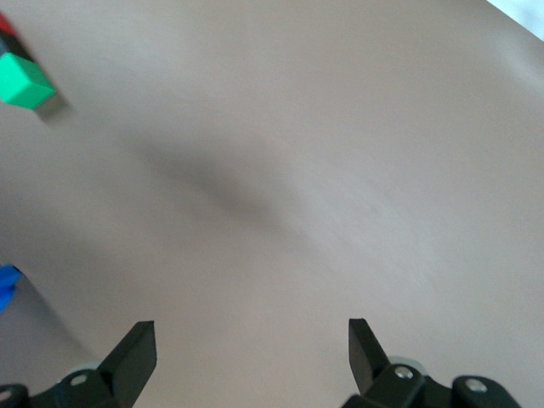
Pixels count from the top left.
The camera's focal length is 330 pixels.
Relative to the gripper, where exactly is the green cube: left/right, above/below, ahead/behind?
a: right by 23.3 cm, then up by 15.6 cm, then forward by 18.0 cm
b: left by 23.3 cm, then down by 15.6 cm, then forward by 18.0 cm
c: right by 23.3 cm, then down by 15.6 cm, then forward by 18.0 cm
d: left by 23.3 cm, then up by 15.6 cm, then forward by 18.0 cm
d
